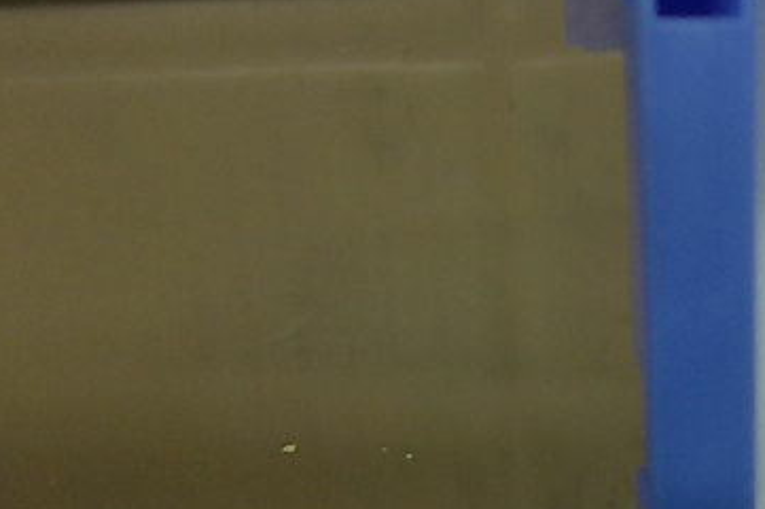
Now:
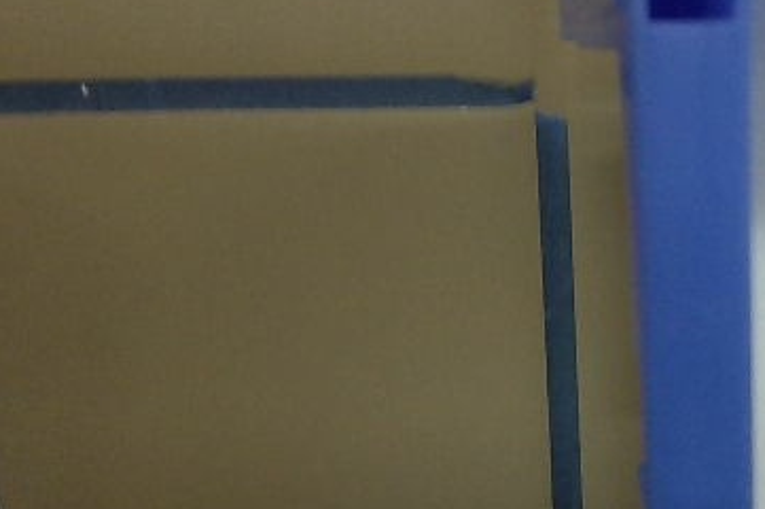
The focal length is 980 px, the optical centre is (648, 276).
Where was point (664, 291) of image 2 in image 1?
moved
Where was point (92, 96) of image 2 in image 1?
out of view
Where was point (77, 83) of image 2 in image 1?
out of view
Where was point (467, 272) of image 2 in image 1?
out of view
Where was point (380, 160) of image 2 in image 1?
out of view
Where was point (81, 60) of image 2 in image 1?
out of view
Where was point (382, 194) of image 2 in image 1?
out of view
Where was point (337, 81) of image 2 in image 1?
out of view
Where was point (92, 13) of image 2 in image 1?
out of view
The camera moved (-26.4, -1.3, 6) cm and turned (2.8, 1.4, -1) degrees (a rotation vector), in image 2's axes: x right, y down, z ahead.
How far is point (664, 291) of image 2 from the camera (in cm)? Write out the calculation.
Match in image 1: it moved, so can't triangulate
Depth ≈ 10.0 cm
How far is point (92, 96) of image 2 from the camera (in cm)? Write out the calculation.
Match in image 1: out of view, so can't triangulate
Depth ≈ 29.9 cm
